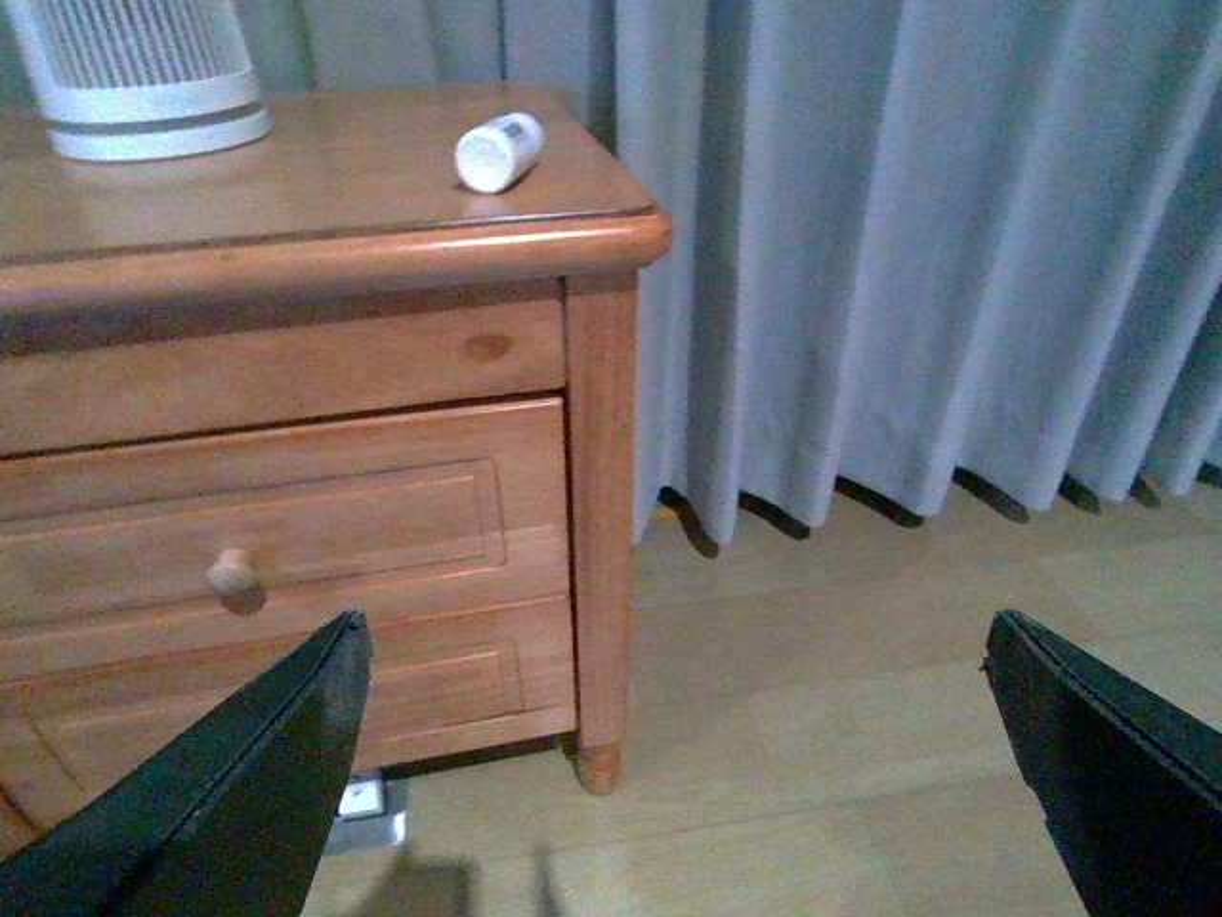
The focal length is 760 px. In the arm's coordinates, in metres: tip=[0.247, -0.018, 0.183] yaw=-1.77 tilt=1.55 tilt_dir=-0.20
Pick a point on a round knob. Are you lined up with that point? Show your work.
Round knob: at (235, 577)
Spot straight below the gripper: below the image
Error right in the image ~ -0.224 m
Error up in the image ~ 0.251 m
Image right, in the arm's axes = (cos(yaw), sin(yaw)) = (cos(-1.77), sin(-1.77)) = (-0.198, -0.980)
Image up, in the arm's axes = (-sin(yaw), cos(yaw)) = (0.980, -0.198)
Move = error right * image right + error up * image up = -0.224 * (-0.198, -0.980) + 0.251 * (0.980, -0.198) = (0.290, 0.170) m
Target = tip + move = (0.247, -0.018) + (0.290, 0.170) = (0.537, 0.152) m
Length of the move = sqrt(0.290**2 + 0.170**2) = 0.336 m
Lined up (within 0.02 m)? 0.336 >= 0.02, so no
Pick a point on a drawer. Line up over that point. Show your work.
Drawer: at (422, 514)
Spot straight below the gripper: below the image
Error right in the image ~ -0.124 m
Error up in the image ~ 0.286 m
Image right, in the arm's axes = (cos(yaw), sin(yaw)) = (cos(-1.77), sin(-1.77)) = (-0.198, -0.980)
Image up, in the arm's axes = (-sin(yaw), cos(yaw)) = (0.980, -0.198)
Move = error right * image right + error up * image up = -0.124 * (-0.198, -0.980) + 0.286 * (0.980, -0.198) = (0.305, 0.065) m
Target = tip + move = (0.247, -0.018) + (0.305, 0.065) = (0.552, 0.047) m
Length of the move = sqrt(0.305**2 + 0.065**2) = 0.312 m
Lined up before moving (within 0.02 m)? 0.312 >= 0.02, so no
